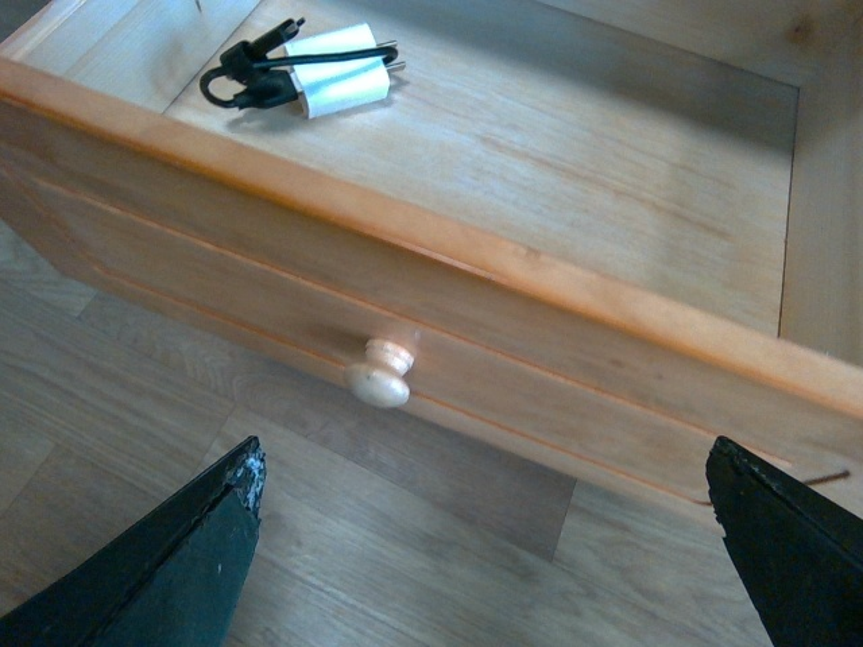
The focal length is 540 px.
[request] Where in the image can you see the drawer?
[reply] (540, 343)
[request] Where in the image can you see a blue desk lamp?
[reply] Not found.
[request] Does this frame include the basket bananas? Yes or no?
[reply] No.
